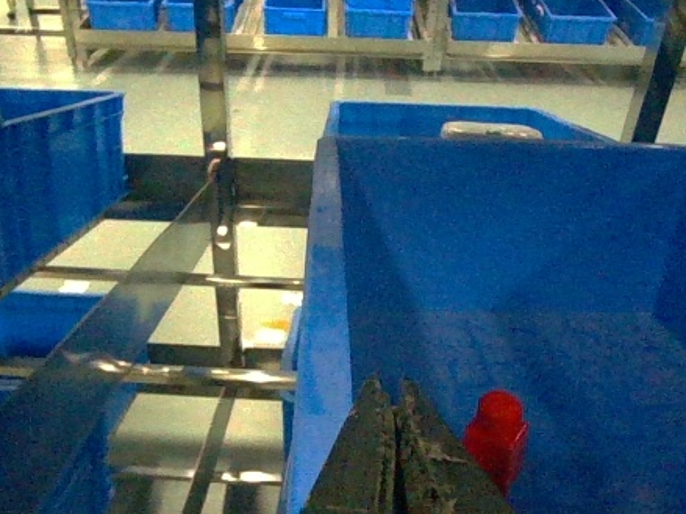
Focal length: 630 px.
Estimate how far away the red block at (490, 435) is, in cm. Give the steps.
Actual span ≈ 3.7 cm
Endpoints: (468, 425), (523, 451)
Apparent span = sqrt((523 - 468)^2 + (451 - 425)^2) = 61 px
Distance from the camera = focal length * actual span / apparent span = 630 * 3.7 / 61 = 38.2 cm
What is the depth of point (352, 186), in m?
0.561
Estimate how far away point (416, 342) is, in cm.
55.1
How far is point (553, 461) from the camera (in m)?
0.418
